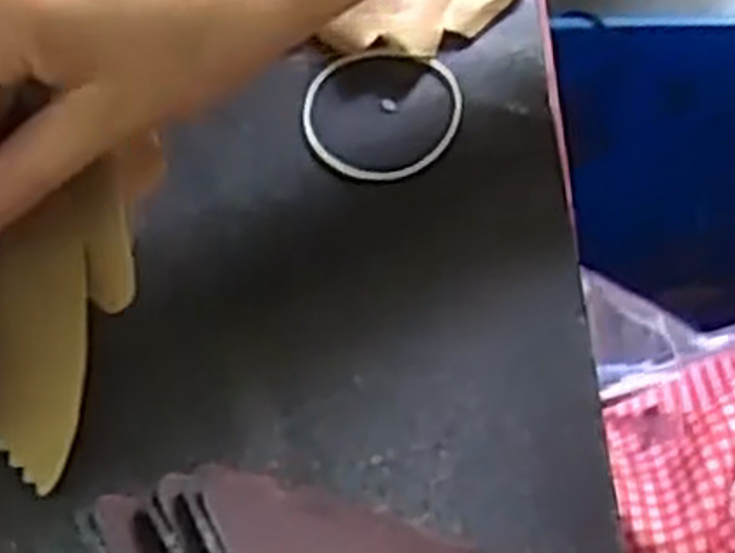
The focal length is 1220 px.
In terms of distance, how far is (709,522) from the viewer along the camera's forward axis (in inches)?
16.69

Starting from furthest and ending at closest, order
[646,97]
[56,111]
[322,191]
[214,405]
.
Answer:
[646,97], [322,191], [214,405], [56,111]

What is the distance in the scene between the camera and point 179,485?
1.100ft

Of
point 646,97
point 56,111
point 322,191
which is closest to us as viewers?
point 56,111

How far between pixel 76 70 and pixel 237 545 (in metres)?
0.13

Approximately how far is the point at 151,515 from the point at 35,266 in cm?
9.1

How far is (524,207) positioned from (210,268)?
0.11 m

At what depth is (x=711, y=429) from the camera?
1.457 feet

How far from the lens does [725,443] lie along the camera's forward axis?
44.1 centimetres

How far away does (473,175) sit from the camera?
415 millimetres

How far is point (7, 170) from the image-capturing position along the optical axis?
333mm

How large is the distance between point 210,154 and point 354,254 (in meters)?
0.06

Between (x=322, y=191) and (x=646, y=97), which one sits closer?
(x=322, y=191)

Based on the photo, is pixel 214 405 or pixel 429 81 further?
pixel 429 81

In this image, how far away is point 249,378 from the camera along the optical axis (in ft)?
1.24

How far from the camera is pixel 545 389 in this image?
378 mm

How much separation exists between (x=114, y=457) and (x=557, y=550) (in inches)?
5.17

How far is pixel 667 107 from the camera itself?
0.89m

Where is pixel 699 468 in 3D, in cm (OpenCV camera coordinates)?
(12.0, 7.0, 43.7)

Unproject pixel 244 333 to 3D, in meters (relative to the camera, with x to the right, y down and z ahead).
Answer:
(-0.039, 0.018, 0.388)

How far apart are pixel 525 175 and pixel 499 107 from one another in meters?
0.03

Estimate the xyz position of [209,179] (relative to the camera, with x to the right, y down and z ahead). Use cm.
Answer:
(-5.3, -3.3, 40.9)
